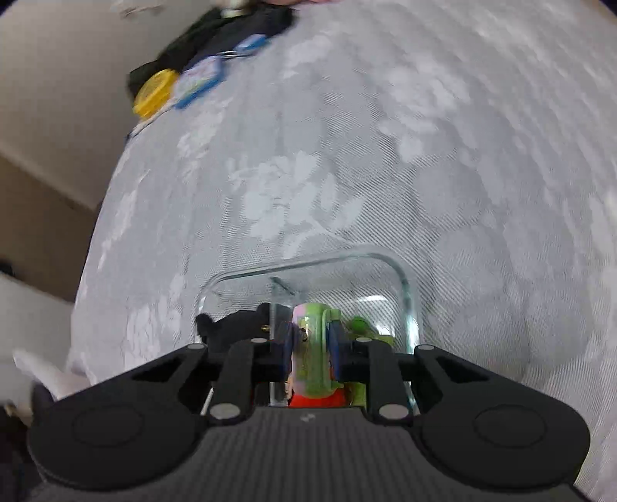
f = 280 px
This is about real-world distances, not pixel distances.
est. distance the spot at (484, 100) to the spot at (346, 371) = 33.7 centimeters
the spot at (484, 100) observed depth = 25.3 centimeters
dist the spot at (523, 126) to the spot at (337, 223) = 24.0 centimeters
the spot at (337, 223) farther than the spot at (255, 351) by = 18.9 centimeters
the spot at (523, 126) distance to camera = 22.2 centimeters
